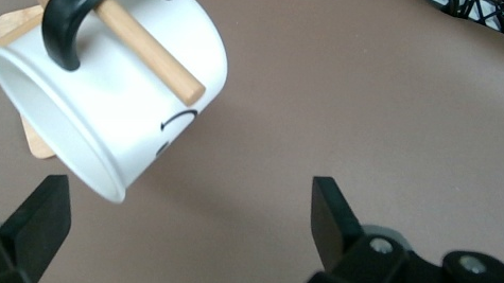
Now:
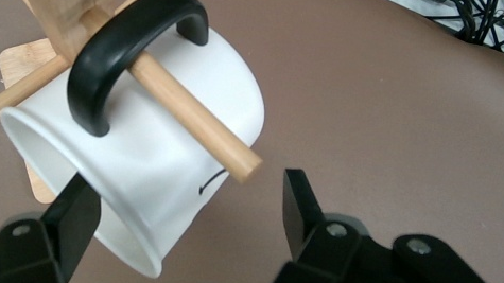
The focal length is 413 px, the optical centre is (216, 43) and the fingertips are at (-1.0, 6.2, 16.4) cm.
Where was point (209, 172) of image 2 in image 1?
[171, 111]
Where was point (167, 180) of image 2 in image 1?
[132, 115]
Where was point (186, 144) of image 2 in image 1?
[150, 83]
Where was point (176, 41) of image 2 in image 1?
out of view
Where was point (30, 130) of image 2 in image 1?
[12, 67]
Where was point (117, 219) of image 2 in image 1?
[88, 150]
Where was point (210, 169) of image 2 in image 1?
[173, 108]
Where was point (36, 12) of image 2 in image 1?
out of view
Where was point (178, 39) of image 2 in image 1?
out of view
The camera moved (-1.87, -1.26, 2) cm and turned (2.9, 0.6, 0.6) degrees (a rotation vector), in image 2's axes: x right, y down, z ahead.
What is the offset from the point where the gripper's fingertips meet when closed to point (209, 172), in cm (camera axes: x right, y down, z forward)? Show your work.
Match in image 1: (171, 111)
Lens distortion: small
Without the rotation = (171, 111) rotated by (-2.9, -0.6, -0.6) degrees = (167, 133)
Parallax in x = 167 − 209 = -42 px
Pixels from centre = 167 − 216 = -49 px
Depth = (focal length × move right − pixels from centre × move ahead) ÷ parallax = (413 × (-1.87) − (-49) × 2) ÷ (-42) = (-772.31 − (-98)) ÷ (-42) = -674.31 ÷ (-42) = 16.1 cm
Right of the camera = (x − centre x) × depth ÷ focal length = (209 − 216) × 16.1 ÷ 413 = -0.3 cm
Down from the camera = (y − centre y) × depth ÷ focal length = (172 − 43) × 16.1 ÷ 413 = 5.0 cm
From the fingertips = (right, down, depth) − fingertips = (-0.3, 5.0, 16.1) − (-1.0, 6.2, 16.4) = (0.7, -1.2, -0.3) cm
Between the fingers? maybe
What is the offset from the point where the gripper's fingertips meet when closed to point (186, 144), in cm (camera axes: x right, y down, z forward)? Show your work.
Match in image 1: (150, 83)
Lens distortion: small
Without the rotation = (150, 83) rotated by (-2.9, -0.6, -0.6) degrees = (146, 105)
Parallax in x = 146 − 186 = -40 px
Pixels from centre = 146 − 216 = -70 px
Depth = (focal length × move right − pixels from centre × move ahead) ÷ parallax = (413 × (-1.87) − (-70) × 2) ÷ (-40) = (-772.31 − (-140)) ÷ (-40) = -632.31 ÷ (-40) = 15.8 cm
Right of the camera = (x − centre x) × depth ÷ focal length = (186 − 216) × 15.8 ÷ 413 = -1.1 cm
Down from the camera = (y − centre y) × depth ÷ focal length = (144 − 43) × 15.8 ÷ 413 = 3.9 cm
From the fingertips = (right, down, depth) − fingertips = (-1.1, 3.9, 15.8) − (-1.0, 6.2, 16.4) = (-0.1, -2.3, -0.6) cm
Between the fingers? no
